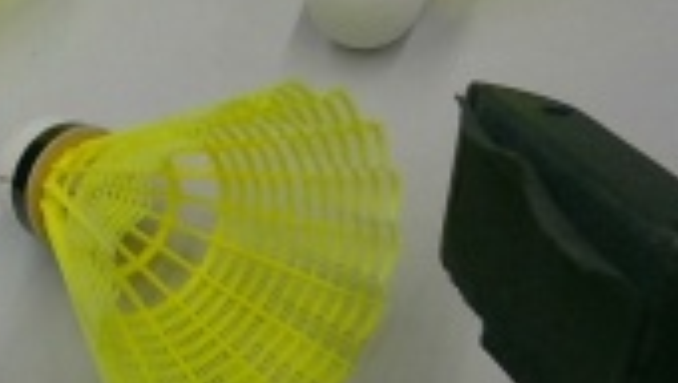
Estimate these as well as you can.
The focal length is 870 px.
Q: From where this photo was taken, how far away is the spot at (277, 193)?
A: 0.170 m
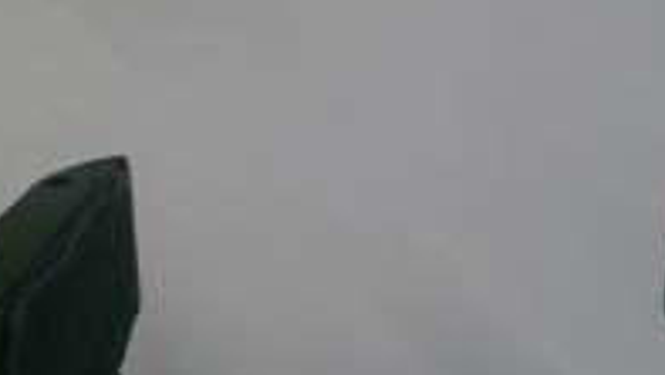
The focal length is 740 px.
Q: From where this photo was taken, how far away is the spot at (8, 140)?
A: 0.169 m
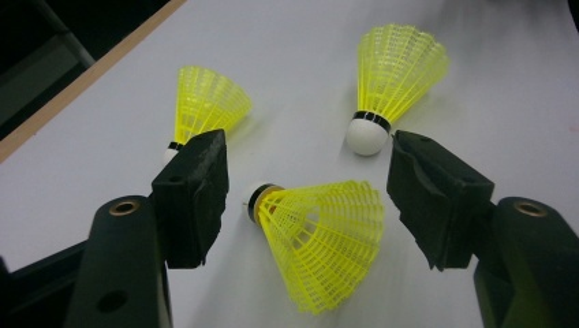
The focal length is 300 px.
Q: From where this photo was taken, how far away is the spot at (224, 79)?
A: 0.221 m
